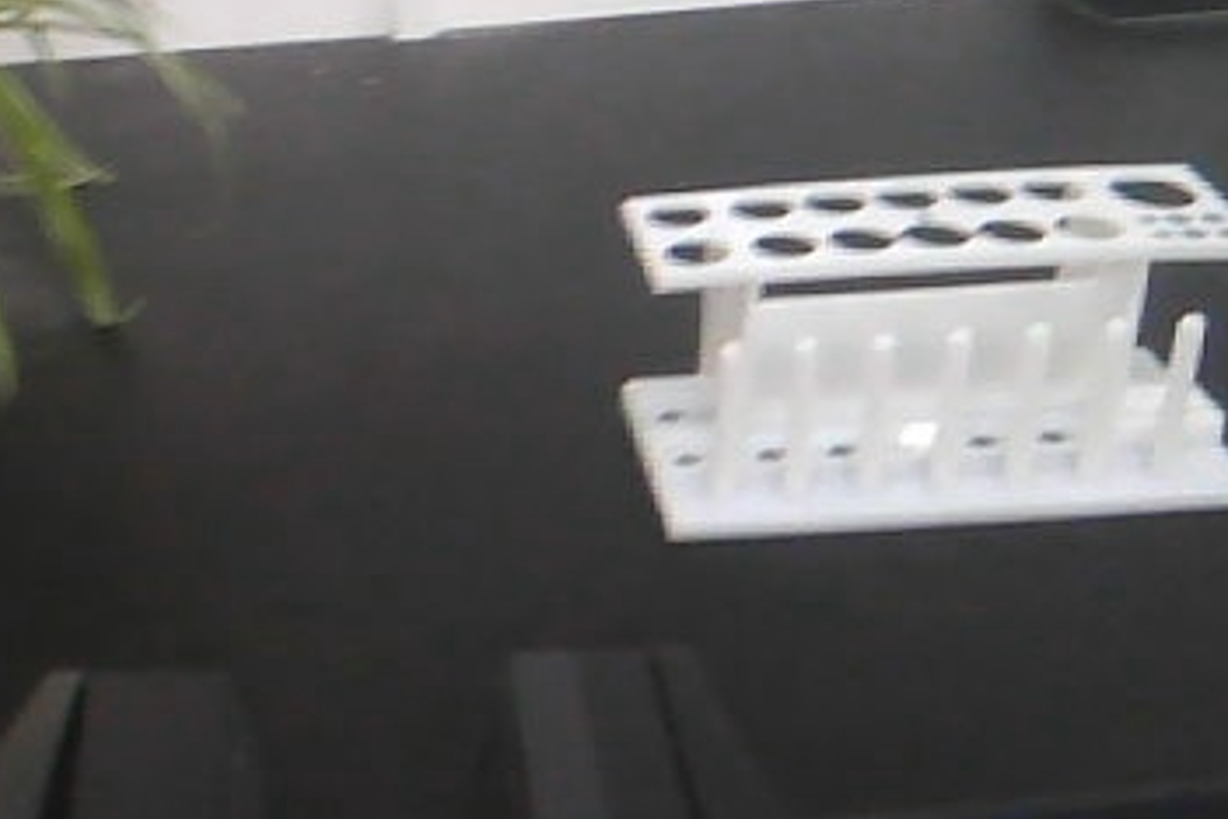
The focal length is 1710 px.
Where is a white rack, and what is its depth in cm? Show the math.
Position in the image: (925, 362)
Edge pixels: (937, 177), (958, 523)
Span in pixels = √((958 - 937)² + (523 - 177)²) = 347 px
Physical span ≈ 13.4 cm
Distance from the camera = focal length · physical span / span in pixels = 1710 · 13.4 / 347 = 66.0 cm
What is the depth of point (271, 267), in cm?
84.1
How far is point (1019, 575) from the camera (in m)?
0.601
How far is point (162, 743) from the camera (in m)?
0.110
